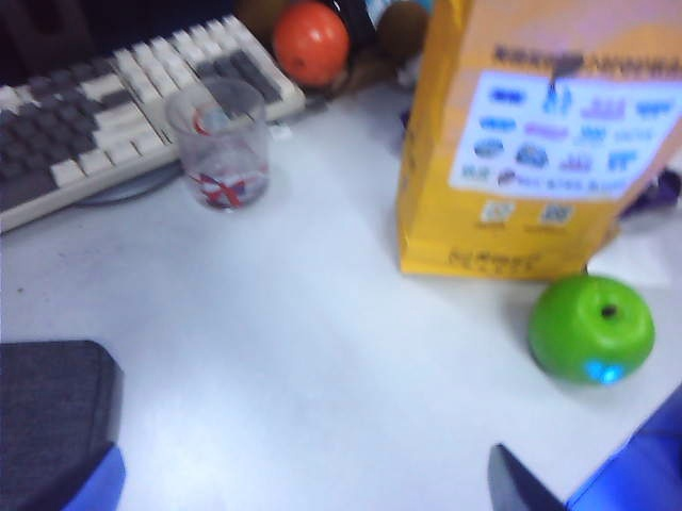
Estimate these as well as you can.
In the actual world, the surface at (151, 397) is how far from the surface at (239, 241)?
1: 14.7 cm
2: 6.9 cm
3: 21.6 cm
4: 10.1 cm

1

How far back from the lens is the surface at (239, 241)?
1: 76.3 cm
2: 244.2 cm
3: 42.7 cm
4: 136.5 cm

3

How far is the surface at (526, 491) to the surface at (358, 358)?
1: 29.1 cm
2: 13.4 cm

1

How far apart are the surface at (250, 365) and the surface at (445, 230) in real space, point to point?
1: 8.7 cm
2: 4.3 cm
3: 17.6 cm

3

